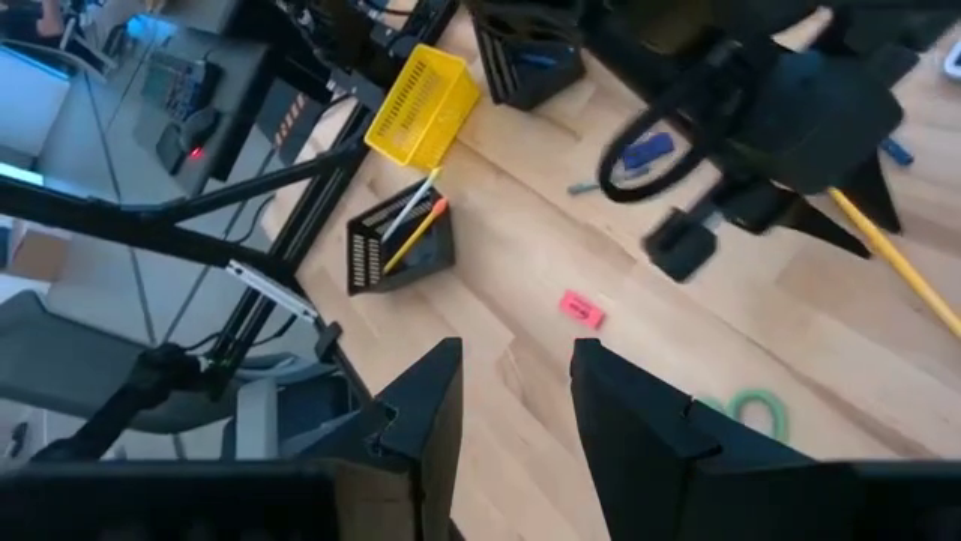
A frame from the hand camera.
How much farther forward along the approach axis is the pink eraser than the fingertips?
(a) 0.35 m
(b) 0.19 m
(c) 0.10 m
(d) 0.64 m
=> a
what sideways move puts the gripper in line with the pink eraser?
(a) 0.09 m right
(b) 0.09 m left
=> a
